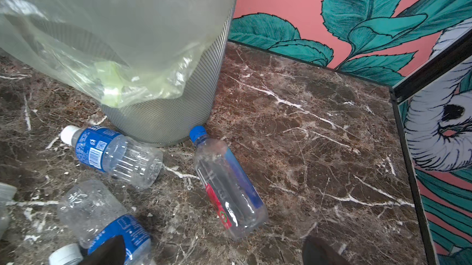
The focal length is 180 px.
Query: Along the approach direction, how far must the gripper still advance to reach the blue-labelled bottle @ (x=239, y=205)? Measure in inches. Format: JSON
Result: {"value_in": 5.1}
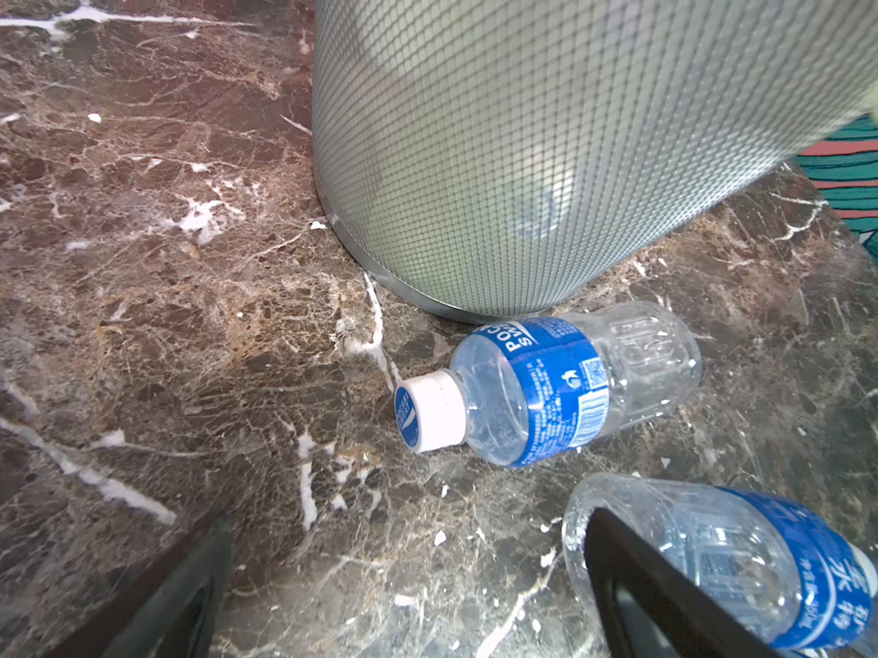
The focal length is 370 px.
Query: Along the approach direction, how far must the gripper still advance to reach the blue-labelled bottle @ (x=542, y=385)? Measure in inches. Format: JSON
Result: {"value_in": 2.5}
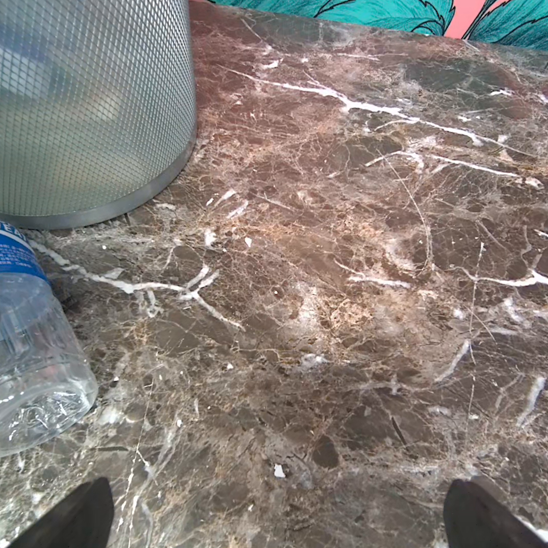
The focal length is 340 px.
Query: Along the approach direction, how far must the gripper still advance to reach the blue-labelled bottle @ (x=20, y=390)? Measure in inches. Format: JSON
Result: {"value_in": 2.9}
